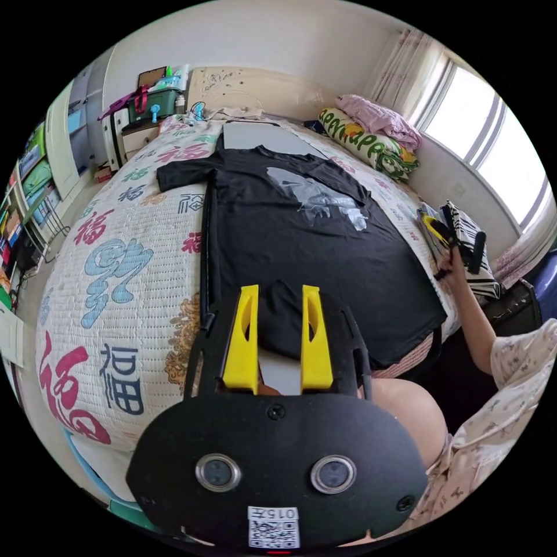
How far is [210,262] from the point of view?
0.835ft

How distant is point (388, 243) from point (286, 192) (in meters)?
0.326

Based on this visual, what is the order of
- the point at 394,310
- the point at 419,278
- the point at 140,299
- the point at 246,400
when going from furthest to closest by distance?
1. the point at 419,278
2. the point at 394,310
3. the point at 140,299
4. the point at 246,400

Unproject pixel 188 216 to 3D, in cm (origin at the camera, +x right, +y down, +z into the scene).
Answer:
(-21.0, -15.1, 31.2)

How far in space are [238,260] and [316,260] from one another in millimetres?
143

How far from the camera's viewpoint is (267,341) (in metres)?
0.213

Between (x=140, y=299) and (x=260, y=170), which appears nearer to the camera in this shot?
(x=140, y=299)

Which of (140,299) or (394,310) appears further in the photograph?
(394,310)

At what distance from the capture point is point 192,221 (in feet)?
1.009

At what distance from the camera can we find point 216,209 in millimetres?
314

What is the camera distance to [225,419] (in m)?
0.042

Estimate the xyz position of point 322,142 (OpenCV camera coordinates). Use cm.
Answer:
(35.1, -121.6, 106.2)

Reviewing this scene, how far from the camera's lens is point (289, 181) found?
1.439 ft

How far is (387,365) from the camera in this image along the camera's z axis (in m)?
0.226

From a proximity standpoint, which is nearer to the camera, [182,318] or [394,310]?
[182,318]

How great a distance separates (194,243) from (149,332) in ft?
0.590

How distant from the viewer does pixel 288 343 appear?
0.714ft

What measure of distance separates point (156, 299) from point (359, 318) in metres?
0.343

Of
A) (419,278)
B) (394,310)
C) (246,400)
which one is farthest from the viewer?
(419,278)

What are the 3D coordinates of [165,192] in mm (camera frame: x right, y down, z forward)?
(-315, -247, 332)

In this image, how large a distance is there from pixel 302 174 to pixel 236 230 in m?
0.370

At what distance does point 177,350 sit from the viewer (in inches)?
7.38

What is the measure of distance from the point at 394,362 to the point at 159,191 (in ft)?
2.243
